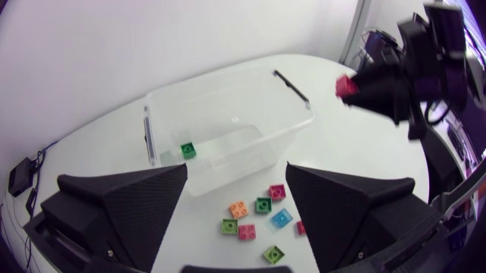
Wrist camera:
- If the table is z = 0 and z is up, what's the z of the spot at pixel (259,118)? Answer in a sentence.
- It's 2.0 centimeters up.
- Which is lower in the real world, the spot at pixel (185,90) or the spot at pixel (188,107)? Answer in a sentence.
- The spot at pixel (188,107) is lower.
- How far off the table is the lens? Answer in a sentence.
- The camera is at 37.5 centimeters.
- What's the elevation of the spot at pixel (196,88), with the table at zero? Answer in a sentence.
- Its height is 16.1 centimeters.
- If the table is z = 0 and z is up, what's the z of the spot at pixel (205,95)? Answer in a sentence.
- It's 13.7 centimeters up.
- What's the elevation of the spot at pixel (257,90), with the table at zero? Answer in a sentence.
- Its height is 11.5 centimeters.
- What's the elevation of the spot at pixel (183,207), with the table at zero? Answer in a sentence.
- Its height is 0.0 centimeters.
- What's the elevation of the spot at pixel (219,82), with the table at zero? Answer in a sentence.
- It's 16.0 centimeters up.
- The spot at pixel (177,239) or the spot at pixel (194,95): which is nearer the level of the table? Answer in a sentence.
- It's the spot at pixel (177,239).
